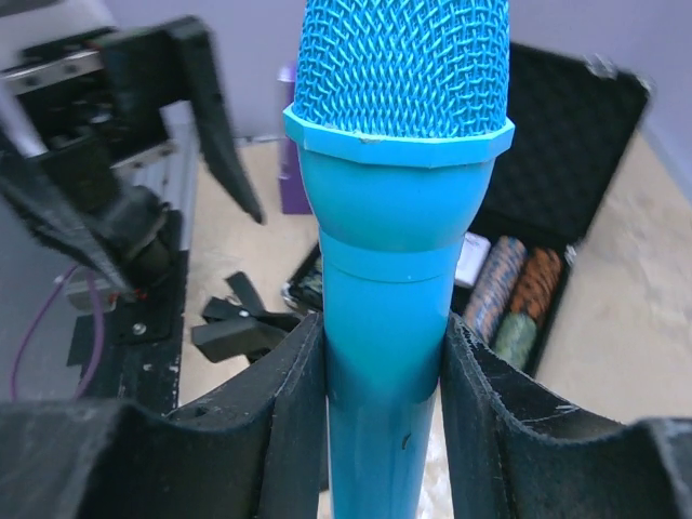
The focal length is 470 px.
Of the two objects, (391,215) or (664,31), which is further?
(664,31)

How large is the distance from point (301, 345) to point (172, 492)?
0.228ft

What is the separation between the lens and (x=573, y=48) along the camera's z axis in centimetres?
73.8

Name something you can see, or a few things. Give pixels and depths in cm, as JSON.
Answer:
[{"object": "blue microphone", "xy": [398, 216], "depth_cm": 9.3}]

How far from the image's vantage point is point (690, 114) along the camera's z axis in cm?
65.7

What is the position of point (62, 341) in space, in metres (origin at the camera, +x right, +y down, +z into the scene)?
(-0.335, 0.097, 0.584)

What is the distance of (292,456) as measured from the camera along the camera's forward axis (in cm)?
8.7

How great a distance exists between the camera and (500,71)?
86mm

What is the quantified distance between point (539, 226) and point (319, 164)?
0.538 m

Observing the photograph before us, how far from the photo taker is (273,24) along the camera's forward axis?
671 millimetres

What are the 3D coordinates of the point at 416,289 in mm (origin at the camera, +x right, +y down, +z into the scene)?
(16, 7, 106)

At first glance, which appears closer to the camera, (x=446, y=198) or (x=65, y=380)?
(x=446, y=198)

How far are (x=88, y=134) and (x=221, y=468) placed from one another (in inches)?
11.60

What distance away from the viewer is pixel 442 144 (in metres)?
0.082

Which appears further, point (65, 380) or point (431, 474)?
point (65, 380)

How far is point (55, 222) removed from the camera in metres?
0.263

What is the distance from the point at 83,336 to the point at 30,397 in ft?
0.264

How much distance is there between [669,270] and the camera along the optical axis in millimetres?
568
